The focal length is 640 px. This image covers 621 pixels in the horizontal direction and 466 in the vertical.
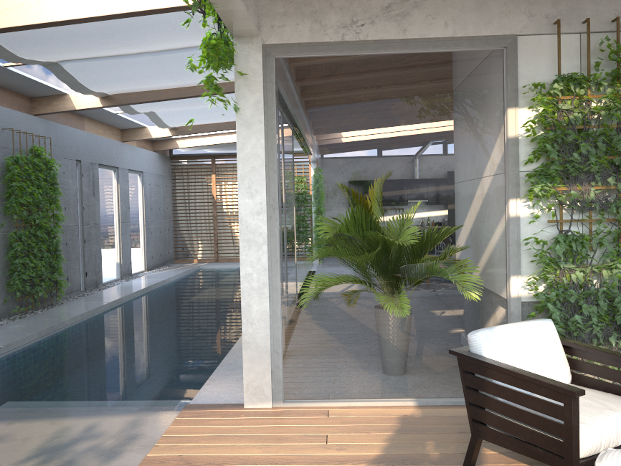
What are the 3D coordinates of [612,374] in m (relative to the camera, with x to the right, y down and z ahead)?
(1.69, 0.79, 3.58)

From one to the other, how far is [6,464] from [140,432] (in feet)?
2.68

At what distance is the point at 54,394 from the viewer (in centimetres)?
548

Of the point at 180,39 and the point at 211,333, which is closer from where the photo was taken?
the point at 180,39

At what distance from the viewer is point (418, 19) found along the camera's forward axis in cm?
453

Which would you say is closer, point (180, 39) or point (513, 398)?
point (513, 398)

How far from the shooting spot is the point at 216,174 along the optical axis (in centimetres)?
1827

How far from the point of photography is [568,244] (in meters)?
4.38

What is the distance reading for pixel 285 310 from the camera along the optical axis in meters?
4.71

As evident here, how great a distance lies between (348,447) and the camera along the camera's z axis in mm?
3866

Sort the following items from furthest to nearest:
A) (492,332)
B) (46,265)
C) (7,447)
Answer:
(46,265) → (7,447) → (492,332)

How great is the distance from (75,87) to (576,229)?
7.30m

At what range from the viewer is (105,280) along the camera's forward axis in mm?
13191

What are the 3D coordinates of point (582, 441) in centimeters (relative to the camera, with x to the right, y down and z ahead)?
(128, 98, 300)

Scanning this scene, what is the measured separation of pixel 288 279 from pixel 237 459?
1.40 m

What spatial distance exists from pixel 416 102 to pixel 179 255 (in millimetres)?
15298

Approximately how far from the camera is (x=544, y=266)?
4409 millimetres

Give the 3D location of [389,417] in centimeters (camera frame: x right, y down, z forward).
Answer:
(55, 127, 440)

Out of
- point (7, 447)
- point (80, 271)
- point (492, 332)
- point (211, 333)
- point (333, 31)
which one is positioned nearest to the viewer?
point (492, 332)

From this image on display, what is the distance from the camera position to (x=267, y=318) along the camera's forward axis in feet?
15.3

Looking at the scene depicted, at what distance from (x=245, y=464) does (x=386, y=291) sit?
1646mm

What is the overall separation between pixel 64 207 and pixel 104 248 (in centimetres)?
220

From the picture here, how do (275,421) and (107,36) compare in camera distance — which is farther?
(107,36)
